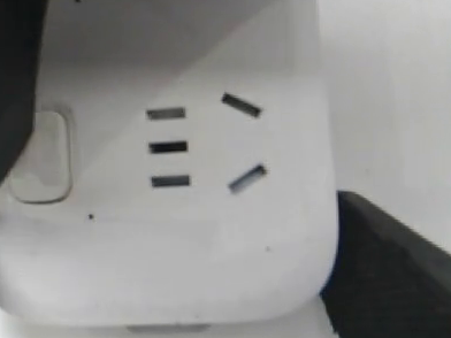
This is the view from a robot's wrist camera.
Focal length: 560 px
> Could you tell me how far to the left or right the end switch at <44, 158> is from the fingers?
left by 20 mm
